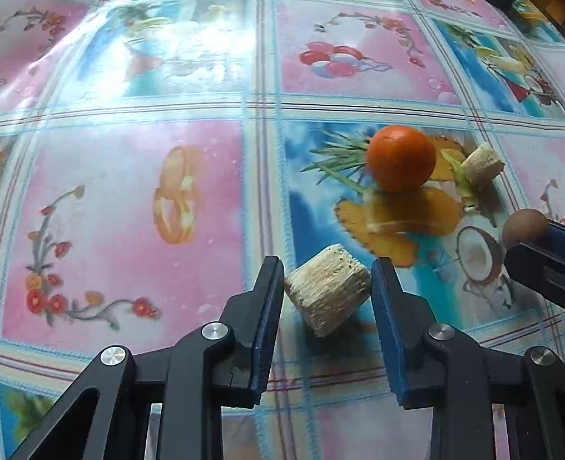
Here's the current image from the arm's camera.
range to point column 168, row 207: 6 in
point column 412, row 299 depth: 4 in
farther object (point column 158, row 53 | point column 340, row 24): point column 340, row 24
